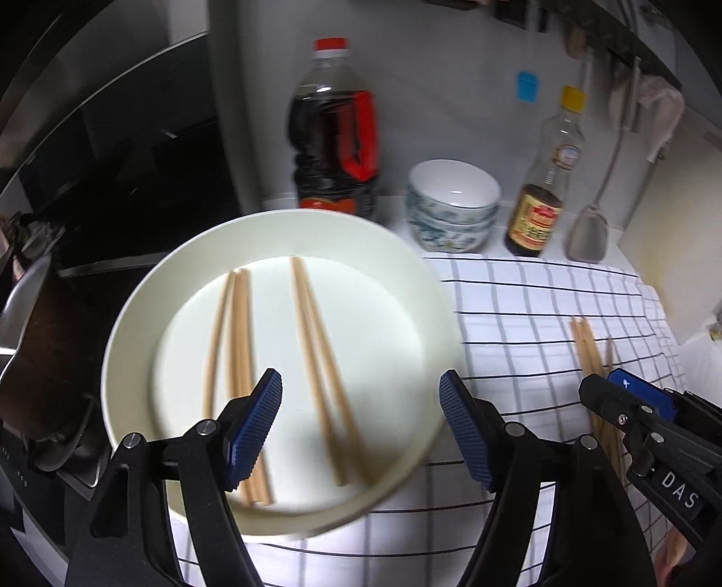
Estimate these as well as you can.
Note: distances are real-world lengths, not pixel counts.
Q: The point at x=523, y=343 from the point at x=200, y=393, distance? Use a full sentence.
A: The point at x=200, y=393 lies at a distance from the point at x=523, y=343 of about 32.4 cm.
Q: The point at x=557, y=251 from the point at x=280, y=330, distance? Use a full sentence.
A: The point at x=280, y=330 lies at a distance from the point at x=557, y=251 of about 43.4 cm.
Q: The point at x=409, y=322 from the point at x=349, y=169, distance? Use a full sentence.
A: The point at x=349, y=169 lies at a distance from the point at x=409, y=322 of about 16.9 cm.
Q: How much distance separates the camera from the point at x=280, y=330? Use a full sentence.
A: The camera sees the point at x=280, y=330 at a depth of 24.6 cm.
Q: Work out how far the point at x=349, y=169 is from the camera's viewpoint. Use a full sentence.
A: The distance from the camera to the point at x=349, y=169 comes out to 26.8 cm.
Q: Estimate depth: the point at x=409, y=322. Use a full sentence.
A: The point at x=409, y=322 is at a depth of 25.2 cm.
